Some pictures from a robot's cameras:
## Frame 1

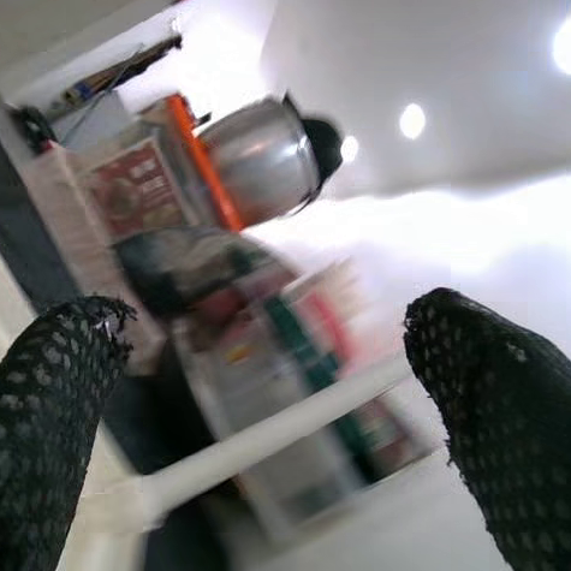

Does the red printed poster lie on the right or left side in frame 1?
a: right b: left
b

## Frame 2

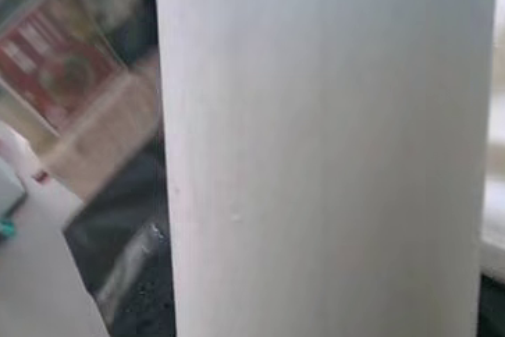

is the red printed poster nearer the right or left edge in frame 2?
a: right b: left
b

